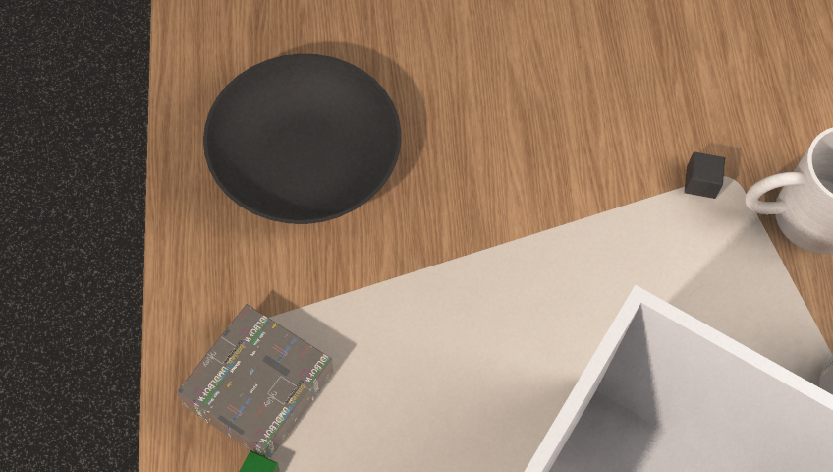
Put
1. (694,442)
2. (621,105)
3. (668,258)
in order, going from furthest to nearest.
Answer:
1. (621,105)
2. (668,258)
3. (694,442)

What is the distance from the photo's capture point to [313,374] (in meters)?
0.846

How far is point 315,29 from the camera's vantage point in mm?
1014

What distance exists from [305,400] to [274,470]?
0.176 feet

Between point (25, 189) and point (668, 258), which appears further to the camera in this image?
point (25, 189)

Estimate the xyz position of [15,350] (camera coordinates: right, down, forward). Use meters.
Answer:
(-0.599, 0.171, 1.777)

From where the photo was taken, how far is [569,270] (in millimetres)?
921

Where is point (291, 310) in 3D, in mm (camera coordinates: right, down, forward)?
(-95, 56, 900)

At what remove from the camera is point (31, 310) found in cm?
180.6

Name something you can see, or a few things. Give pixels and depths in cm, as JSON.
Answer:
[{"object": "cube", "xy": [704, 175], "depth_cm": 93.3}, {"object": "mug", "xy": [803, 198], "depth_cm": 89.4}]

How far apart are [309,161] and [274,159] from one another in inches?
1.12

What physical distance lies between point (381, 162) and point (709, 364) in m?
0.319

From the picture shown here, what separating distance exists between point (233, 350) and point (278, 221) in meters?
0.107

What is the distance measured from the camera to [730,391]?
0.755 metres

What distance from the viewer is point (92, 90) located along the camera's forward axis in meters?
1.981

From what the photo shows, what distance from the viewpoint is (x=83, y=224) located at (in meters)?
1.872

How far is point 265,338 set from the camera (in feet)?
2.810
